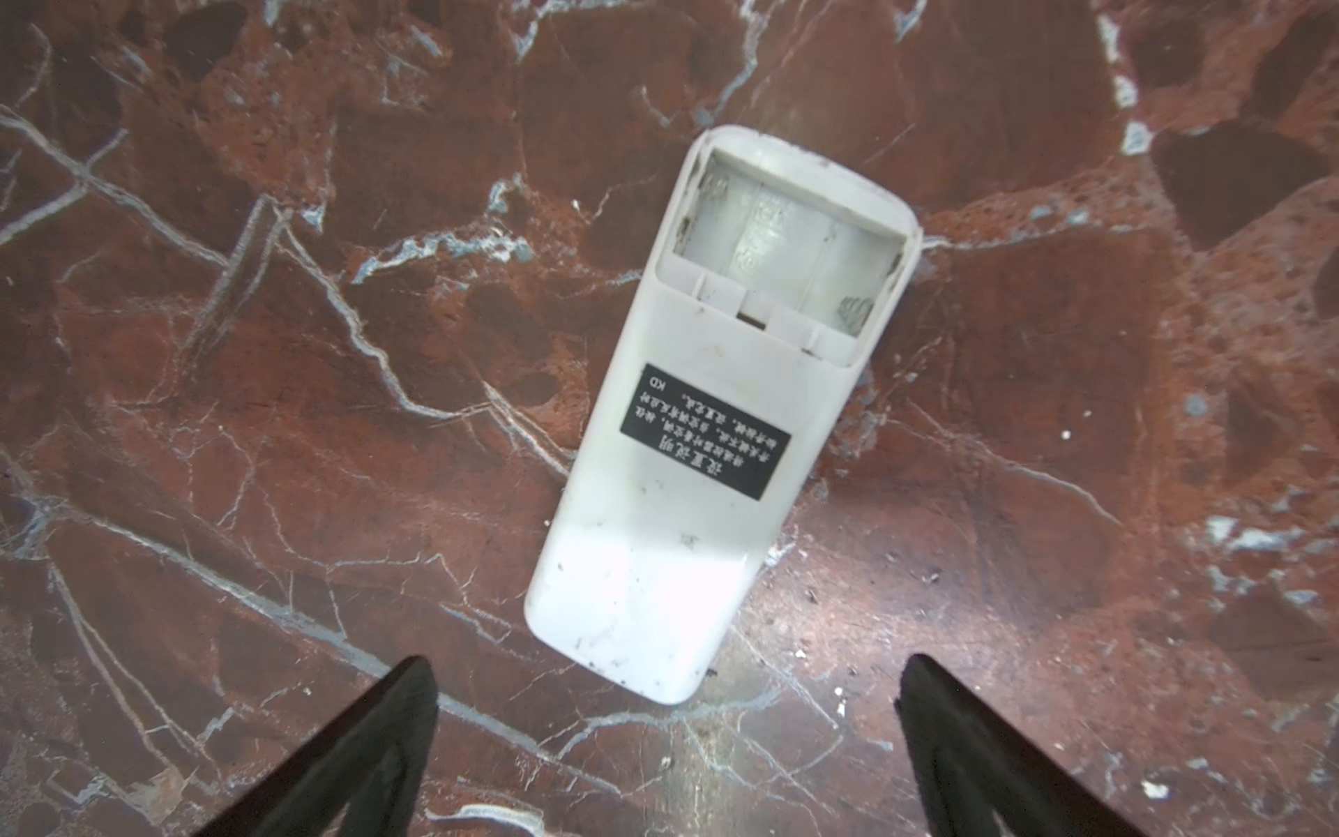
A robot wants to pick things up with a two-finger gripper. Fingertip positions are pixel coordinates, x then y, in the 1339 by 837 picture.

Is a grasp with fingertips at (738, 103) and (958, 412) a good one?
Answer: No

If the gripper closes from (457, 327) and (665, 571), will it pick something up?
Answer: No

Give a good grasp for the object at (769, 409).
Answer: [[570, 375], [831, 504]]

